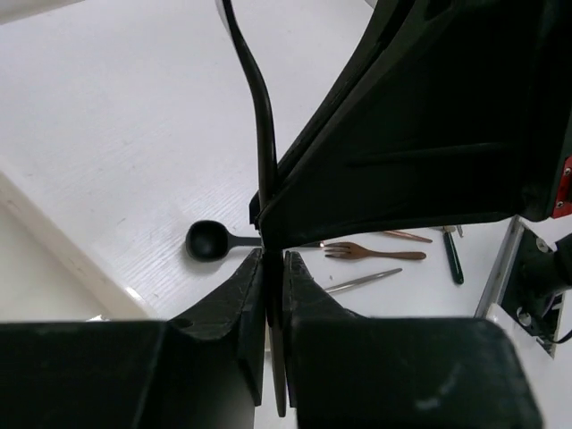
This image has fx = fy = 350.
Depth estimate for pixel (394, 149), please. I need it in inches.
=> Approx. 4.1in.
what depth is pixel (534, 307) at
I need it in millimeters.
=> Approx. 555mm.
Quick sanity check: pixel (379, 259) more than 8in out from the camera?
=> Yes.
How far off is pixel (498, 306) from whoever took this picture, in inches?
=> Approx. 20.7in.
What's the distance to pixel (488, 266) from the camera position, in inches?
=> Approx. 22.3in.
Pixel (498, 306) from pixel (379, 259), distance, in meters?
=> Approx. 0.213m.
